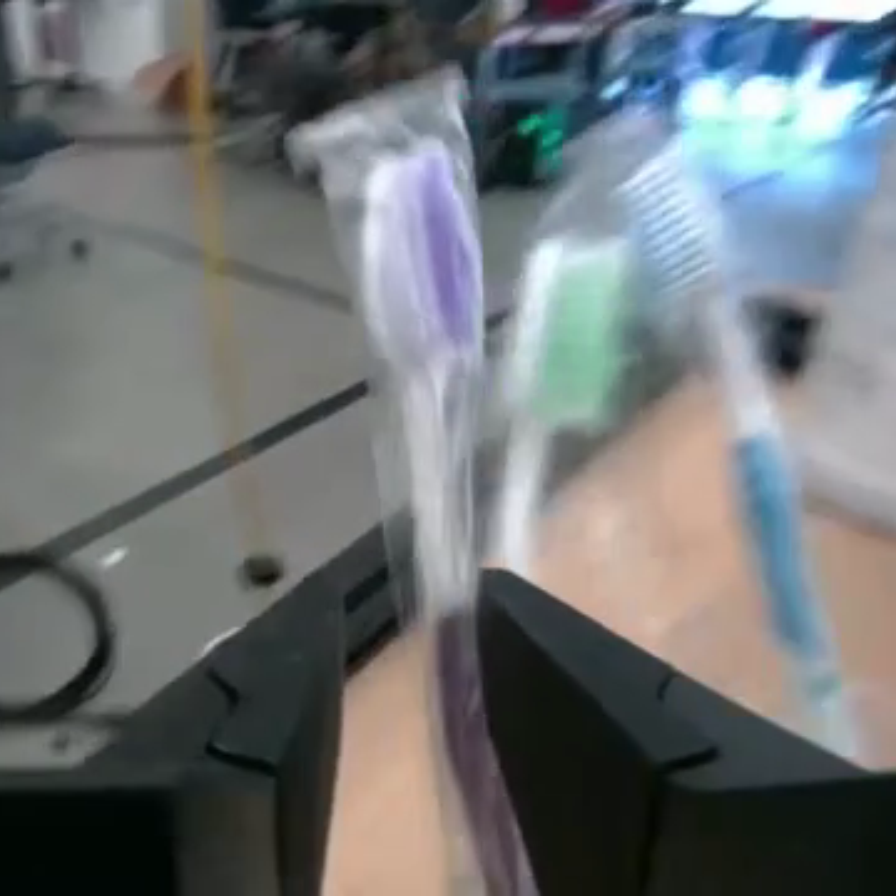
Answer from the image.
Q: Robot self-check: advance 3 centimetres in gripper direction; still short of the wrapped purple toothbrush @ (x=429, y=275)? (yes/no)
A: No.
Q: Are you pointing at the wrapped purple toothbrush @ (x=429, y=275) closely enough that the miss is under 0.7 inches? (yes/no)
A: No.
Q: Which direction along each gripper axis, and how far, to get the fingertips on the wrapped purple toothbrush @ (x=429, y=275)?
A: Right by 0.3 centimetres, up by 4.1 centimetres, forward by 1.3 centimetres.
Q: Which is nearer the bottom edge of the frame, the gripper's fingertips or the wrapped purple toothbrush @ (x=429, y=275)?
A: The gripper's fingertips.
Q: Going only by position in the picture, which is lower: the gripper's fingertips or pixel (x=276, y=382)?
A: The gripper's fingertips.
